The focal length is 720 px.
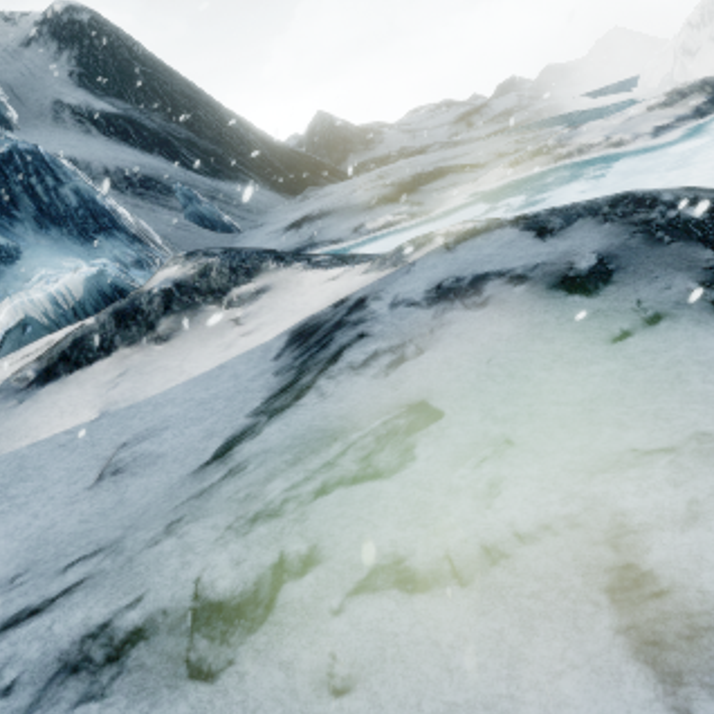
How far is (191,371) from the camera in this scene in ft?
27.2

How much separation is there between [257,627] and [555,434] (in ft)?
5.85

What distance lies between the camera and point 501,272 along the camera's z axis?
6392 millimetres

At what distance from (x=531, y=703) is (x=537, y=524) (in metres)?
0.88

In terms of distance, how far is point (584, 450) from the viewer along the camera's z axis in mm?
3733

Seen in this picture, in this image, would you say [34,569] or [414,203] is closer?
[34,569]

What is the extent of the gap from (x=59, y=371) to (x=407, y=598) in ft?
25.2

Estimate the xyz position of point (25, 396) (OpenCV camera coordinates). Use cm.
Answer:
(-389, 39, 946)

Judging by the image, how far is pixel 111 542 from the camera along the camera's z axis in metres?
4.97

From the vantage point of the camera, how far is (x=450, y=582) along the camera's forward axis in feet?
10.7

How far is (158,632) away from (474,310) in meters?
3.38

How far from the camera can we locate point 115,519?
543cm

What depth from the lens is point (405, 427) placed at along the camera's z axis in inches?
181

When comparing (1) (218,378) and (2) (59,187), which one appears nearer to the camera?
(1) (218,378)

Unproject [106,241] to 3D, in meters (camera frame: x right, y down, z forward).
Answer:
(-5.51, -2.71, 16.98)

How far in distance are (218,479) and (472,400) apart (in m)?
1.77

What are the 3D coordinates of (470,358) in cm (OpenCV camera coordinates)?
(86, -1, 532)

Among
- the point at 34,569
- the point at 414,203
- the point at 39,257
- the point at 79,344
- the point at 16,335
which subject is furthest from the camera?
the point at 414,203

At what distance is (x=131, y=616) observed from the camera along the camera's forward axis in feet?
13.0

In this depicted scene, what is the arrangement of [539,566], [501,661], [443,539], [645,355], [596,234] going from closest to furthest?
1. [501,661]
2. [539,566]
3. [443,539]
4. [645,355]
5. [596,234]

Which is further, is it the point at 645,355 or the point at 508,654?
the point at 645,355

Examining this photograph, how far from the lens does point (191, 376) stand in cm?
816

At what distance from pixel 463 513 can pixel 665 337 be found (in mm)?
2014
